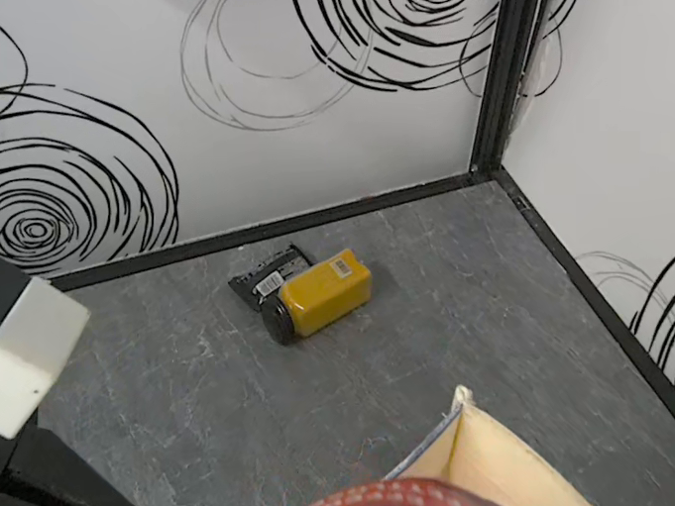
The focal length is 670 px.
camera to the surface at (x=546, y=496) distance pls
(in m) About 0.282m.
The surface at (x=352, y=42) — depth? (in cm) About 69.3cm.
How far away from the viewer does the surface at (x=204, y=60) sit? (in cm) About 65.0cm.
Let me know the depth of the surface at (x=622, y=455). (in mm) About 586mm.
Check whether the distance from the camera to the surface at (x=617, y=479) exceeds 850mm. No.
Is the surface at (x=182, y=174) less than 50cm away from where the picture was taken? No.
